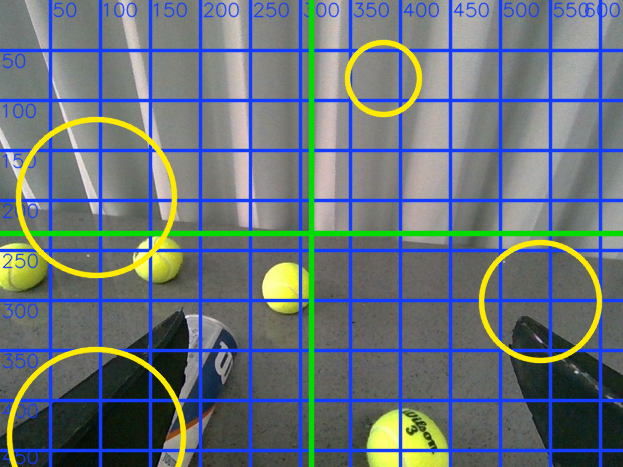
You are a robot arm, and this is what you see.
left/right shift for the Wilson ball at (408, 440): right by 6.6 cm
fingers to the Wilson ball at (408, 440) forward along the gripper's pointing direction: 10.3 cm
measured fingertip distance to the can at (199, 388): 28.3 cm
